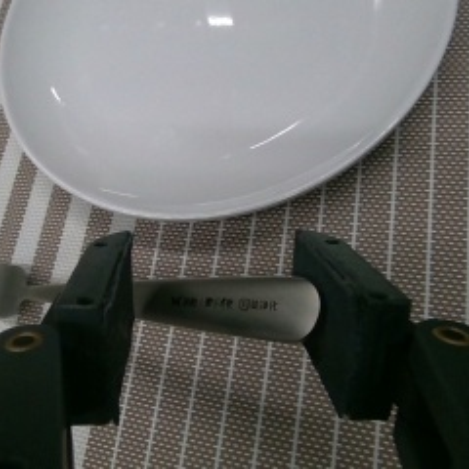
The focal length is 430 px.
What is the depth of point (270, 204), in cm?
15.3
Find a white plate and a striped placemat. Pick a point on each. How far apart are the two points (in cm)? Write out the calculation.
White plate: at (225, 88), depth ~ 19.1 cm
Striped placemat: at (450, 213), depth ~ 15.5 cm
Gap across the image ~ 9.8 cm
Depth gap = 19.1 - 15.5 = 3.6 cm
Straight-line distance = sqrt(gap across the image**2 + depth gap**2) = sqrt(9.8**2 + 3.6**2) = 10.4 cm
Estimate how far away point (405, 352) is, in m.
0.07
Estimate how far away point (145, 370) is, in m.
0.17
